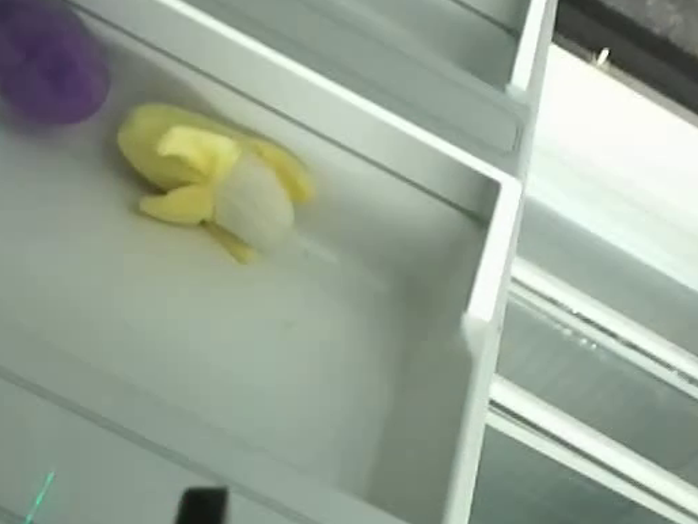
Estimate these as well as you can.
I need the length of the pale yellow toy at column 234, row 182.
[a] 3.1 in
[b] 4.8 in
[b]
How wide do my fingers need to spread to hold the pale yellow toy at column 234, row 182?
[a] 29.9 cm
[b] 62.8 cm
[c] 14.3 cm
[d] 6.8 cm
[d]
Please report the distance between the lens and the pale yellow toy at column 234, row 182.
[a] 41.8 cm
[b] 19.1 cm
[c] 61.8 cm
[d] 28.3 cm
[c]
